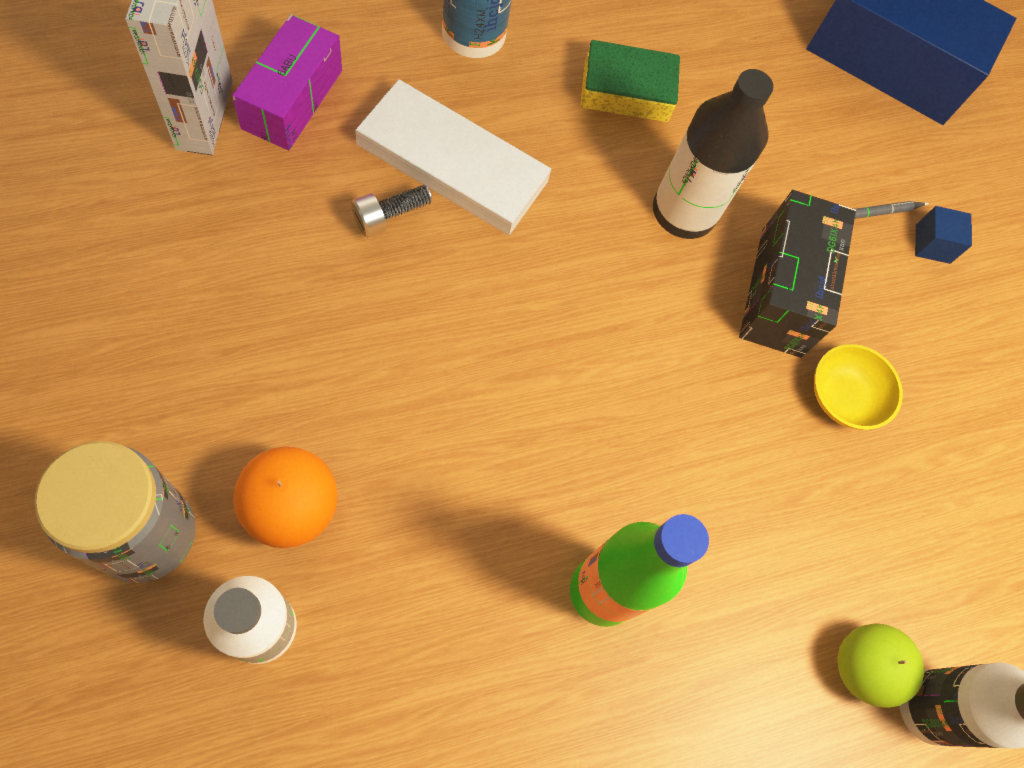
> Find the distance between the box at (x=798, y=274) and the camera. Report lengths in cm. Number only.
81.0
> Depth of the sponge at (x=630, y=81) from the viewer? Report lengths in cm. Number only.
91.7
> Find the depth of the bottle at (x=637, y=569). Report lengths in cm. Number only.
60.1
> 200 cm — is point (x=814, y=43) closer than that to the camera? Yes or no?
yes
> What's the range from the camera to point (x=934, y=227)? Report lengths in cm. Number only.
89.7
> The box at (x=798, y=274) to the sponge at (x=630, y=81), how far? Report lengths in cm. Number only.
27.3
> Please tell me the depth of point (x=756, y=155) as seen from the camera. Report lengths in cm. Number only.
77.9
> What's the depth to point (x=861, y=754)? Report lengths in cm. Number only.
74.3
